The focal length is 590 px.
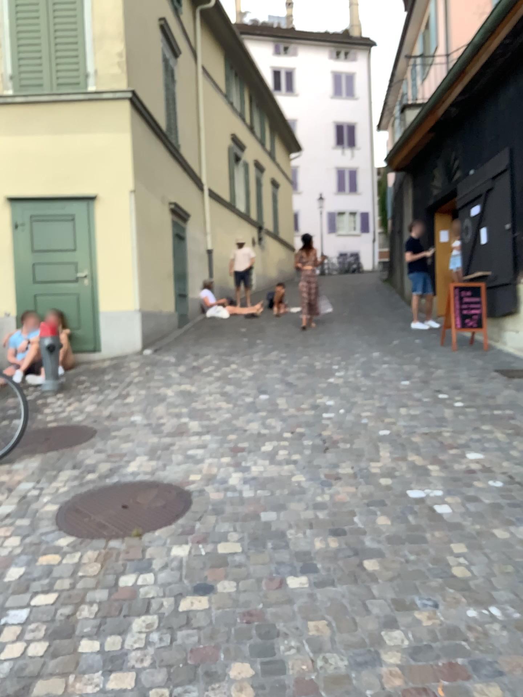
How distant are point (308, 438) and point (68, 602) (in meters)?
2.28

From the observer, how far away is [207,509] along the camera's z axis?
3186mm

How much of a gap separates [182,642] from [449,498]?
1765 millimetres

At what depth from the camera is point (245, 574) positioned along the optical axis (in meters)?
2.54

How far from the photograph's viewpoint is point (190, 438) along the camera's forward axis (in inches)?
174

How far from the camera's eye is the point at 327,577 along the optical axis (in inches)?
99.1

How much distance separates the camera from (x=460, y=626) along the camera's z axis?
2.17 metres

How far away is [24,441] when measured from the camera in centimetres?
438

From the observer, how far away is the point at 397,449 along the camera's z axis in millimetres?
4047

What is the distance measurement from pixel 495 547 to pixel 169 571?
1500mm

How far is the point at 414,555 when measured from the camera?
2.68 metres

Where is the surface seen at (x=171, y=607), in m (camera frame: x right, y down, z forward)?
(-0.35, 1.05, 2.33)

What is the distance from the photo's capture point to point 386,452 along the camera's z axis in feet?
13.1

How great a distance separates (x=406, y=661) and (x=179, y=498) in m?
1.67

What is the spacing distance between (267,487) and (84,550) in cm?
110

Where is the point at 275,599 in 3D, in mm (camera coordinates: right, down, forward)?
(59, 1035, 2365)

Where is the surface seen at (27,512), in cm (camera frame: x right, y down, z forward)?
(-128, 94, 323)
